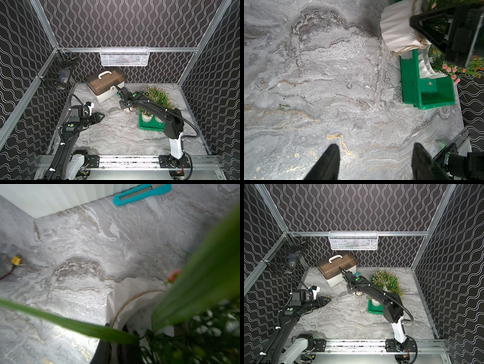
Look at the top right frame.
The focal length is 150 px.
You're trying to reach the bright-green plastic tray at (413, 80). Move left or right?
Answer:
For the bright-green plastic tray at (413, 80), it's right.
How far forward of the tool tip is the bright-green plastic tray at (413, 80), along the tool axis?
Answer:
I'd say 27.6 cm.
